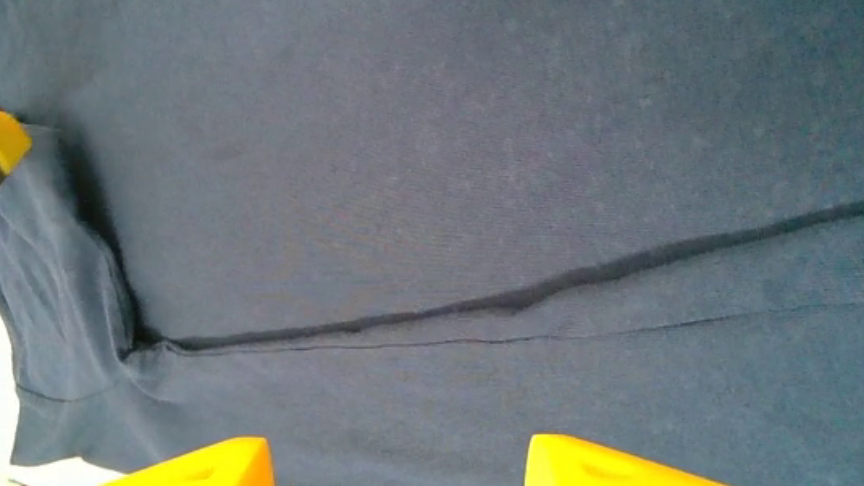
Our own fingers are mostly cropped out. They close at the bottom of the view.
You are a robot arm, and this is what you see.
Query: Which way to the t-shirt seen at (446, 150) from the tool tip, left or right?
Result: Right.
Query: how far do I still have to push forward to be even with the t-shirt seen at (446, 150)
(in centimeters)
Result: 10.7 centimeters.
